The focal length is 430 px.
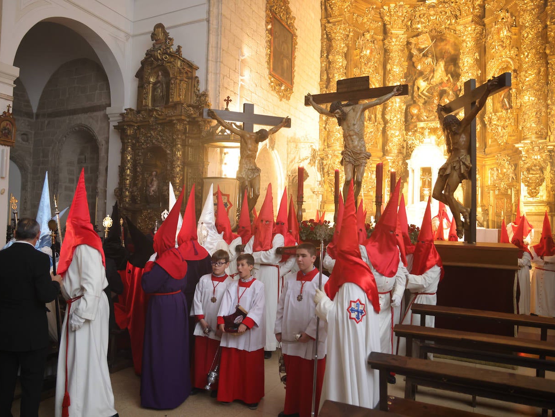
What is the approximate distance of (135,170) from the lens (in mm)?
11276

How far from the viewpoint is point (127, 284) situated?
18.3ft

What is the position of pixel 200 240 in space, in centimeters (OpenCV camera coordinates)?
(-106, 43, 588)

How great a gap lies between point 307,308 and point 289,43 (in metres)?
12.4

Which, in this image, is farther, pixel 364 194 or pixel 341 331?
pixel 364 194

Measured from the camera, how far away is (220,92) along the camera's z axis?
35.2 ft

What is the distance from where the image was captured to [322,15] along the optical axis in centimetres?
1697

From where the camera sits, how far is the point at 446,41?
16.5 metres

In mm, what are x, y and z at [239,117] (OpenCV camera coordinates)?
(-734, -1748, 8261)

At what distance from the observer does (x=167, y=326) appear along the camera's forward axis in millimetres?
4067

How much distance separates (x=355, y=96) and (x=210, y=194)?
302cm

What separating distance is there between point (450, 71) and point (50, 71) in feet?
45.7

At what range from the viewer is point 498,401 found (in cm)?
457

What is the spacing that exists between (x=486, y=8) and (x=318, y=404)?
16.3m

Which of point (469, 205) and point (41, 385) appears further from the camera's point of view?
point (469, 205)

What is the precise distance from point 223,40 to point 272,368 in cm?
848

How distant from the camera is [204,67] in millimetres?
10640

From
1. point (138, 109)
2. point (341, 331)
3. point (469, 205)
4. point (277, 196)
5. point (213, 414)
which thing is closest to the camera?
point (341, 331)

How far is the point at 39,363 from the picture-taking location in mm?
3405

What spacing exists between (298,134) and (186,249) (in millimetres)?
11419

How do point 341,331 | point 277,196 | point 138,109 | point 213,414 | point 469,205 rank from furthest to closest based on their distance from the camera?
1. point 277,196
2. point 138,109
3. point 469,205
4. point 213,414
5. point 341,331

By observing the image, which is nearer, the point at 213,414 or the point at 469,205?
the point at 213,414

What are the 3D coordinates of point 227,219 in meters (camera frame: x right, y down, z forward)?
(-0.80, 0.18, 6.84)
